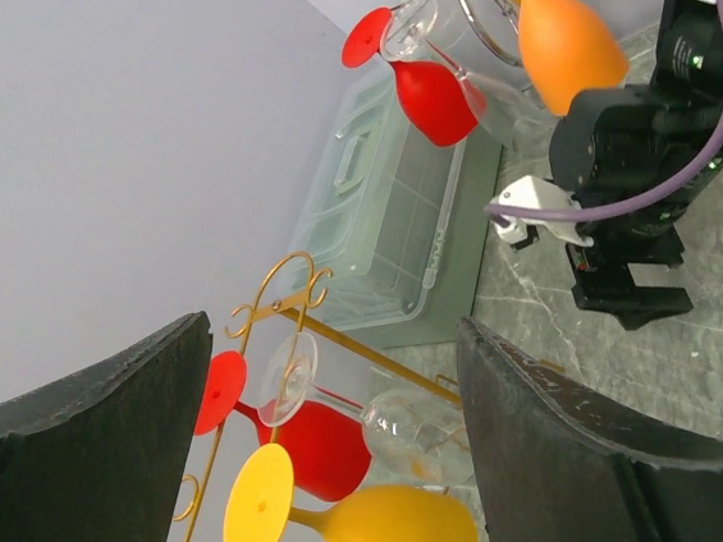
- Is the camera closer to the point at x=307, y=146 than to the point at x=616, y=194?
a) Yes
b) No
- b
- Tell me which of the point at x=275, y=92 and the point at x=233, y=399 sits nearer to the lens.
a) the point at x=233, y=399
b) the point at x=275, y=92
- a
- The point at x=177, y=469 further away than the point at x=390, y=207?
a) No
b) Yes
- a
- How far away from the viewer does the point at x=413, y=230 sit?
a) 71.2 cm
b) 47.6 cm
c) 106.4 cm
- a
